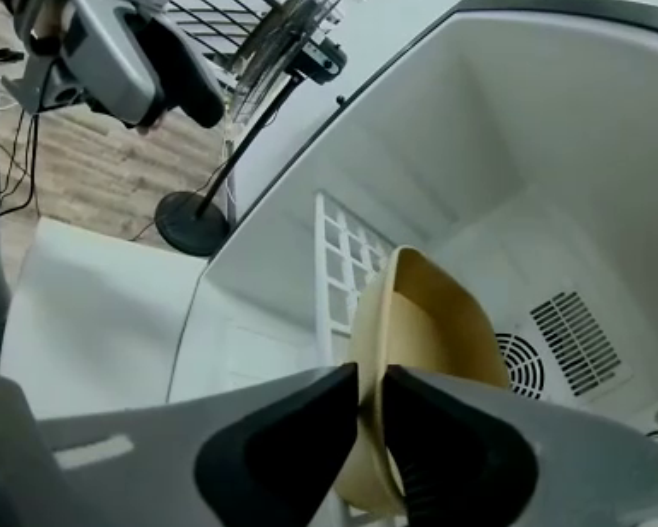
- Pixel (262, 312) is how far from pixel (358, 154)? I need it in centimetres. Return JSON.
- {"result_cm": 26.6}
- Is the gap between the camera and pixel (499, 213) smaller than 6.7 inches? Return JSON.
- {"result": false}
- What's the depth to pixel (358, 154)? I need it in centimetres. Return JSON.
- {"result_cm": 22.4}
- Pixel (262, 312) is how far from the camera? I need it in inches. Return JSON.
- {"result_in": 15.1}
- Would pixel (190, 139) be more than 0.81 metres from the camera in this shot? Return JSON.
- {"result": true}
